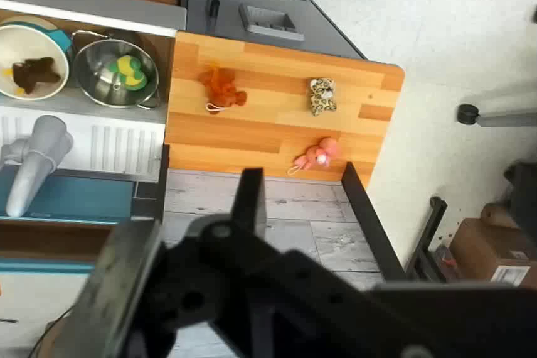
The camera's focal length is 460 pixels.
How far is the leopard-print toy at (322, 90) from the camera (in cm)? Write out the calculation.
Physical span ~ 5.3 cm
Endpoints: (321, 78), (324, 110)
Apparent span = sqrt((324 - 321)**2 + (110 - 78)**2) = 32 px
Distance = focal length * physical span / apparent span = 460 * 5.3 / 32 = 76.2 cm
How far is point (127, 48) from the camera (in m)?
0.767
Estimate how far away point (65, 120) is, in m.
0.718
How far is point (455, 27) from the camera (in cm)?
130.4
